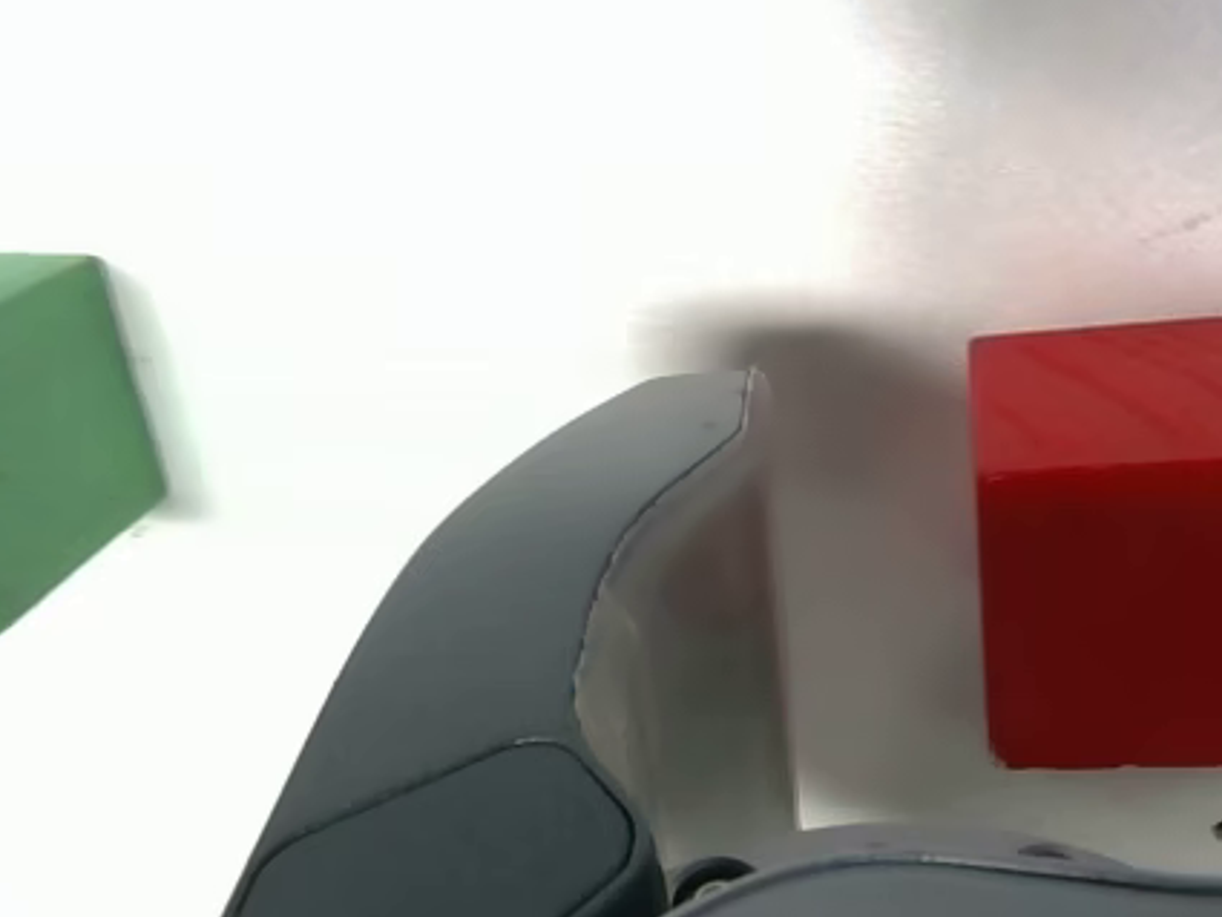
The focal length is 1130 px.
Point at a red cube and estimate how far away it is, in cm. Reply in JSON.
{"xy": [1168, 538], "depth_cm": 11.3}
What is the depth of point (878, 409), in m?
0.16
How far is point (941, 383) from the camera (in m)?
0.15
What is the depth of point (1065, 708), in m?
0.12
